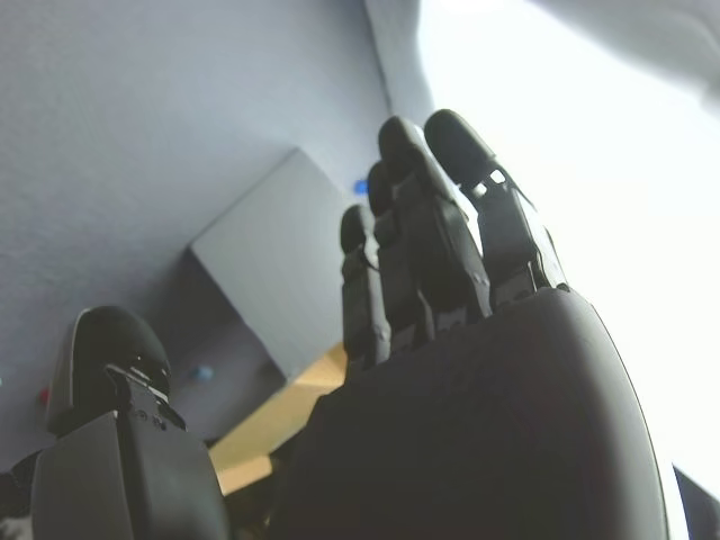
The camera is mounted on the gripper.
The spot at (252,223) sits 34.6 cm from the camera.
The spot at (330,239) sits 32.7 cm from the camera.
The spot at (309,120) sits 34.9 cm from the camera.
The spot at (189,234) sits 34.6 cm from the camera.
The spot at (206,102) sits 27.2 cm from the camera.
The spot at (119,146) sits 25.1 cm from the camera.
